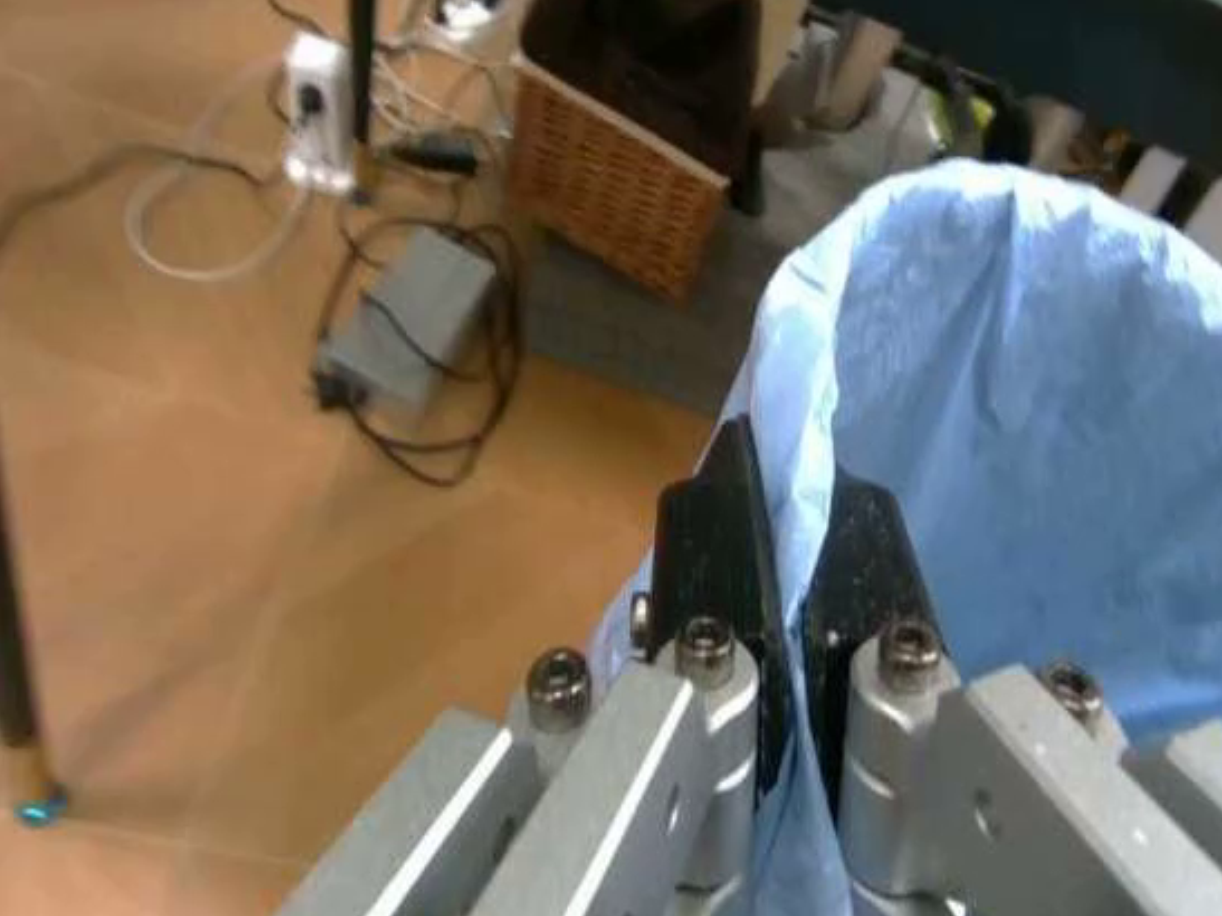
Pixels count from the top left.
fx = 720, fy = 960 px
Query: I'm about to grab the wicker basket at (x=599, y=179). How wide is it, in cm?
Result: 17 centimetres.
